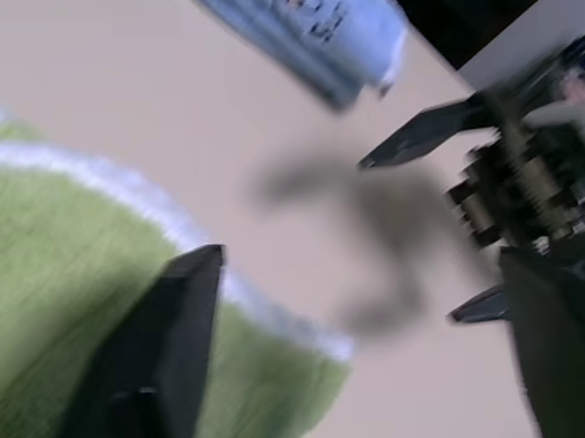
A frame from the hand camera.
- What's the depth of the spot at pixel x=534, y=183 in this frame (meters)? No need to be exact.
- approx. 0.24 m
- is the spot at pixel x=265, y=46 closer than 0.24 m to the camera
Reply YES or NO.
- NO
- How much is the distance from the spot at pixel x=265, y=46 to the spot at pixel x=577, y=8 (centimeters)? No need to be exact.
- approx. 153 cm
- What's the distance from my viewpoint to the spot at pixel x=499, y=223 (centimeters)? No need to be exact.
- approx. 26 cm
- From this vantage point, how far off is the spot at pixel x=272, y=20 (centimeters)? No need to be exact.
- approx. 34 cm
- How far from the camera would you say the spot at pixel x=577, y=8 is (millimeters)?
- approx. 1515 mm
